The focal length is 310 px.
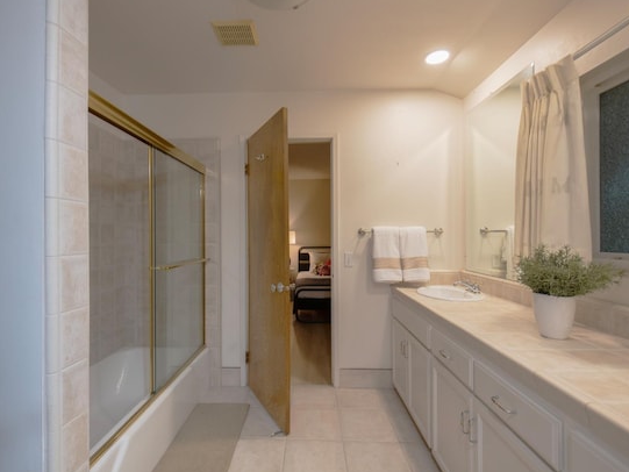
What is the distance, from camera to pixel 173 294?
2144 mm

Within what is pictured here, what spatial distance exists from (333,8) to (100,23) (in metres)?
1.30

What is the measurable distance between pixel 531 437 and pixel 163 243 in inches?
79.4

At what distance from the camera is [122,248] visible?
2.19 meters

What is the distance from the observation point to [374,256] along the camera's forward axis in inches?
95.2

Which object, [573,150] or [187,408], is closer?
[573,150]

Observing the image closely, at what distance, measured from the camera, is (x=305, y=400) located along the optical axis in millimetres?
2306

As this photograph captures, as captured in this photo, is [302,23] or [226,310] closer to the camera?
[302,23]

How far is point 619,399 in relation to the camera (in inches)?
31.8

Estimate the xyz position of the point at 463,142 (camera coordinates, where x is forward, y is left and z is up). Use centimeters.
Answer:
(256, -120, 76)

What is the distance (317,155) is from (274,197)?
114 inches

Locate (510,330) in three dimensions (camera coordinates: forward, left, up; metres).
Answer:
(1.34, -0.82, -0.40)

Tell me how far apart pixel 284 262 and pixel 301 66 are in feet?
4.57

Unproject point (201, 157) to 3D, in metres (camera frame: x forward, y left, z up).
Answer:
(2.49, 0.95, 0.66)

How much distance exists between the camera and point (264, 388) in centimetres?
219

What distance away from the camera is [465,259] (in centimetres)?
252

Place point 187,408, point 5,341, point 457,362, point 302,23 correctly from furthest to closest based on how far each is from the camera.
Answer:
point 187,408 > point 302,23 > point 457,362 > point 5,341

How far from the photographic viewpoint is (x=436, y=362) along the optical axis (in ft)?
5.35

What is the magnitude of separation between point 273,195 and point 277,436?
59.7 inches

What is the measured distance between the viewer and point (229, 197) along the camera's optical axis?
250 cm

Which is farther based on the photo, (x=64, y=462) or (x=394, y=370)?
(x=394, y=370)

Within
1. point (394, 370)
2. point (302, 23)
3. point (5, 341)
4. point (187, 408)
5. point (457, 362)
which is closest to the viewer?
point (5, 341)

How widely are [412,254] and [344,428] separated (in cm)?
130
